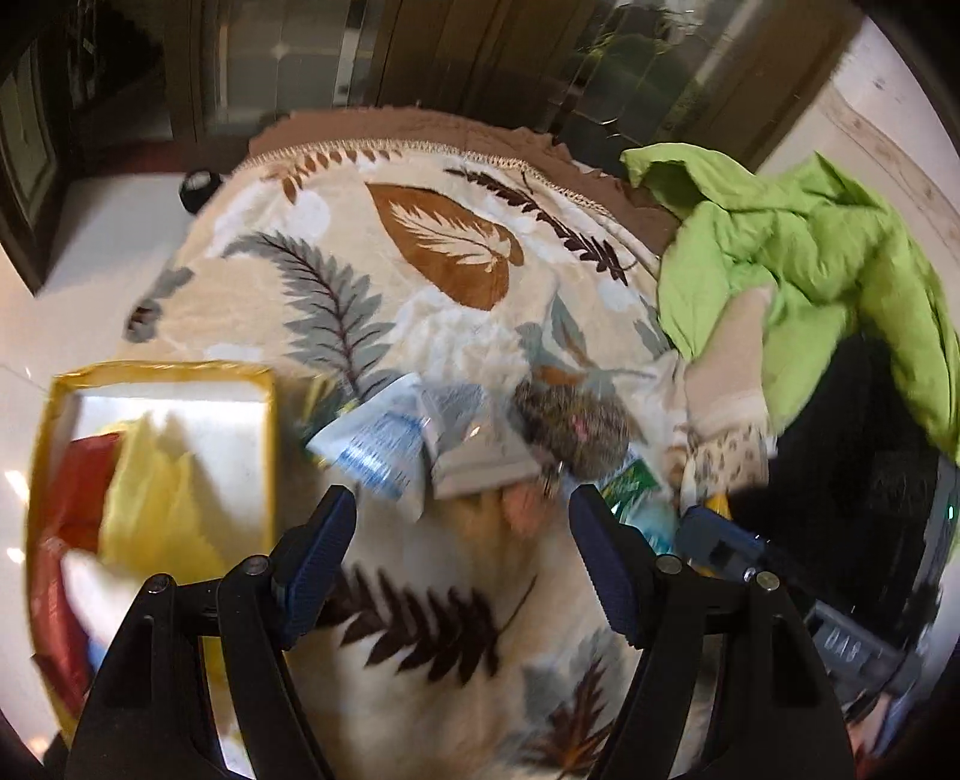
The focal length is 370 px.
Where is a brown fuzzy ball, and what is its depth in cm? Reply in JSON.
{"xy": [570, 426], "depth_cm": 21.7}
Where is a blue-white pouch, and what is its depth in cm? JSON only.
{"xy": [377, 450], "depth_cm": 18.0}
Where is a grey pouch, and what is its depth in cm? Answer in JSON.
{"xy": [473, 444], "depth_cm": 19.2}
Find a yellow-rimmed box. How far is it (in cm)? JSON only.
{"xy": [161, 374], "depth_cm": 15.3}
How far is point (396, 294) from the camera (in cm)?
25.5
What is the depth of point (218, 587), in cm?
6.1
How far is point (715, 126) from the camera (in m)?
0.585
